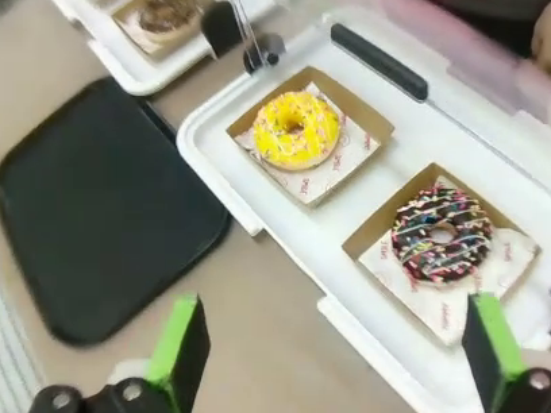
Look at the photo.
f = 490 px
(1) how wide would u say the yellow donut at (296, 128) is
A) 0.4 in B) 3.7 in C) 0.8 in D) 1.7 in
Solution: B
(2) What's the z-distance of the white tray at (426, 371) from the camera?
A) 15.4 in B) 32.8 in C) 10.6 in D) 22.5 in
Solution: A
(3) I want to know how far the black tray at (107, 216) is from the white tray at (426, 371).
A) 16.8 in B) 8.2 in
Solution: A
